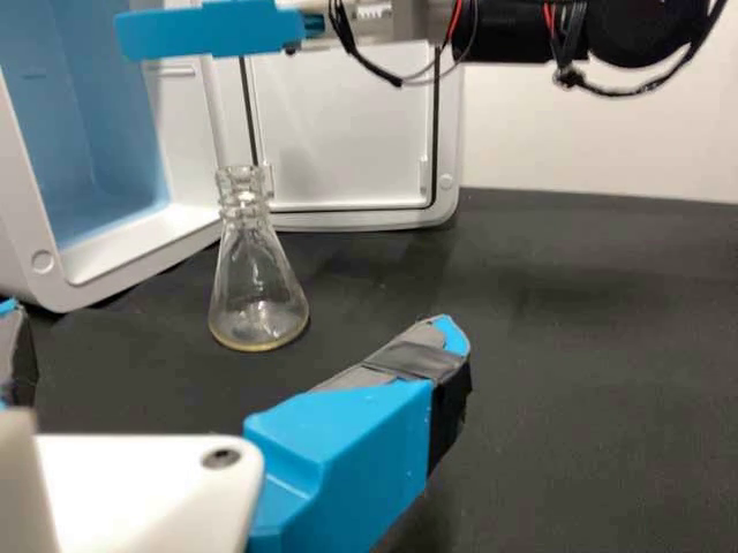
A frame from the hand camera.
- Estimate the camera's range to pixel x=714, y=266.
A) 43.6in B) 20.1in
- B)
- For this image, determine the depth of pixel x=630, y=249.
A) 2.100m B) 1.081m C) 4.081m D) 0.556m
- D)
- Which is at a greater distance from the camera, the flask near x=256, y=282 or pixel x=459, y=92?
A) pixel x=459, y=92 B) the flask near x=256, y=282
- A)
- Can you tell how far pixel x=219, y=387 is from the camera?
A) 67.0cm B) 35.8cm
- B)
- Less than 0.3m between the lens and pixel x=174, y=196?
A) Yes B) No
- B)
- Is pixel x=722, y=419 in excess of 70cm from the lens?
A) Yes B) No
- B)
